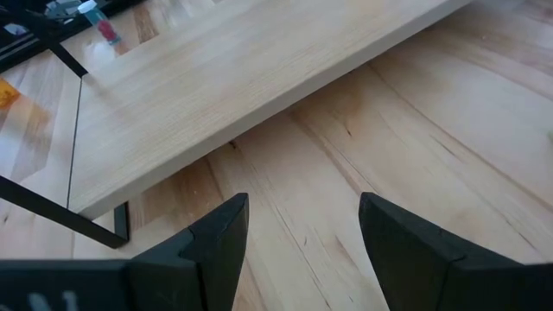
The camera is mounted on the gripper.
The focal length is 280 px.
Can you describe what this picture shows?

A black gripper is over a wooden surface, facing a pale wooden board on a black frame, with a small capped container and a bit of something orange near the left edge.

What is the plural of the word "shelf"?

Shelves

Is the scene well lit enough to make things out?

Yes, it is brightly lit, with a softer shadow under the raised board.

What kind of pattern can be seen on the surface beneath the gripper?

Wood grain with darker streaks

Give me the depth of the point at column 107, row 184. In cm, please.

18.3 centimetres

What's the depth to the point at column 120, row 124, in cm?

22.1 centimetres

Range to the point at column 177, row 98, in cm?

22.2 centimetres

From this vantage point, how far off is the shelf near column 258, row 70, in cm?

21.2 centimetres

